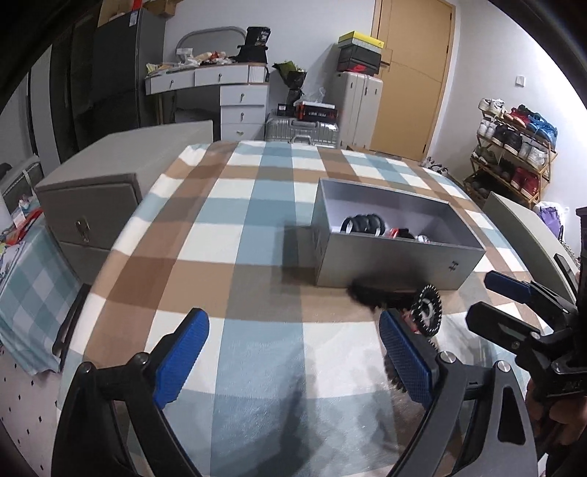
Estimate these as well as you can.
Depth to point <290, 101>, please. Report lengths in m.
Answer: 1.590
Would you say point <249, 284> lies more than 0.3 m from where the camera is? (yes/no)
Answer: no
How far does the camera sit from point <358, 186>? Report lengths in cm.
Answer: 23.7
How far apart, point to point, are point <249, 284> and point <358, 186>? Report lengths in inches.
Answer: 6.1
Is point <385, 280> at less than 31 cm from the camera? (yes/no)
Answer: yes
